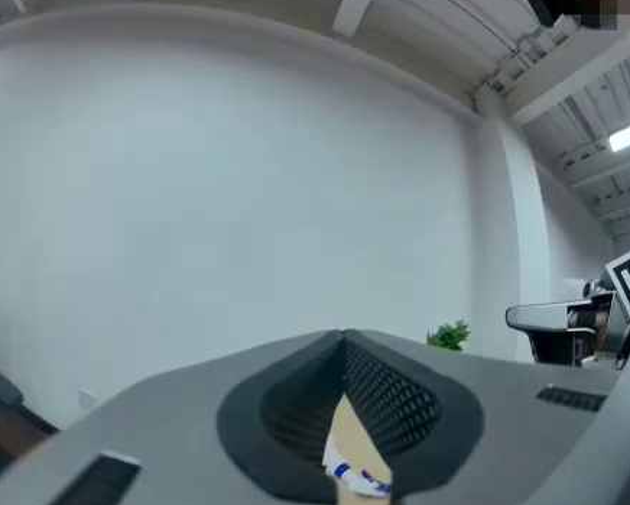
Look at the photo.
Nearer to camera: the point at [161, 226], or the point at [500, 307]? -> point at [161, 226]
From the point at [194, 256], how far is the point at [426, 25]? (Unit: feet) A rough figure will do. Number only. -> 9
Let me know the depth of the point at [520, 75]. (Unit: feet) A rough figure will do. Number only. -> 4
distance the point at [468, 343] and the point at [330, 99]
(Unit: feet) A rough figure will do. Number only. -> 7
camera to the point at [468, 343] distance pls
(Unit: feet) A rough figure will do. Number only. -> 5
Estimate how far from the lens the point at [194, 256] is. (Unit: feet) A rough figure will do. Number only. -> 4
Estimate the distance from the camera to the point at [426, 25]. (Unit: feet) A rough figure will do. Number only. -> 4
